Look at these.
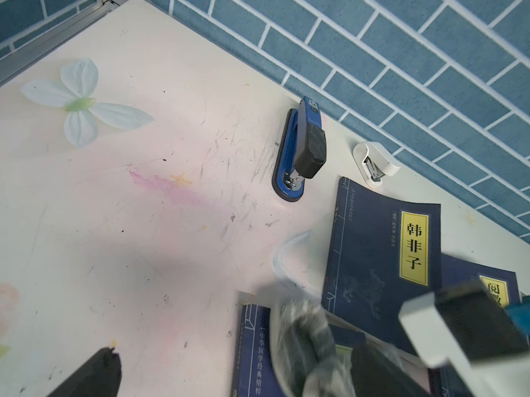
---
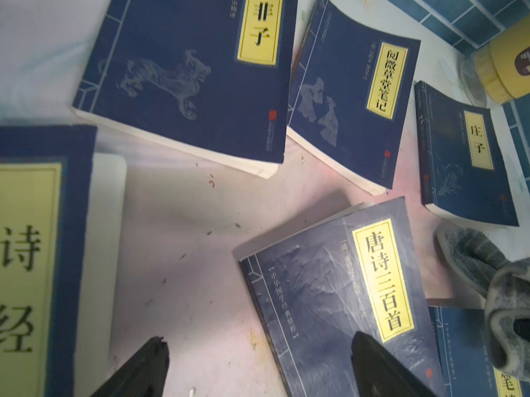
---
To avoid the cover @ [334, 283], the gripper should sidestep left.
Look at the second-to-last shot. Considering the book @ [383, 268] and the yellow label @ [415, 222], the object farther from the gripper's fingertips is the yellow label.
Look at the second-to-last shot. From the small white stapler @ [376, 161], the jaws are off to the left as seen in the photo.
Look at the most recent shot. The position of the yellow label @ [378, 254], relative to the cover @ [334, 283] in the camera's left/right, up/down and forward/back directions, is 38mm right, 20mm up and 7mm forward.
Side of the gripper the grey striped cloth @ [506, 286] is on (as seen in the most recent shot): right
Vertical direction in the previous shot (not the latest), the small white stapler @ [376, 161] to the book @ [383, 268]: down.
